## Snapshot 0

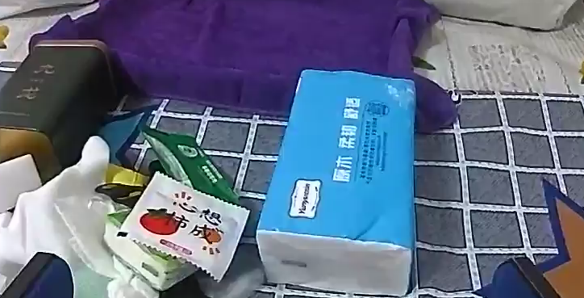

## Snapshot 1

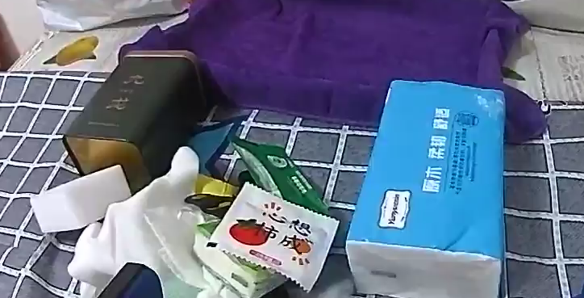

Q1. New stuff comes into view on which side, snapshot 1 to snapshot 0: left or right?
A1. right

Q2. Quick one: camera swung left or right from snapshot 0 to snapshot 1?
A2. left

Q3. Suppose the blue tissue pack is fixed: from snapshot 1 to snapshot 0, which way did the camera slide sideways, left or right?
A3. right

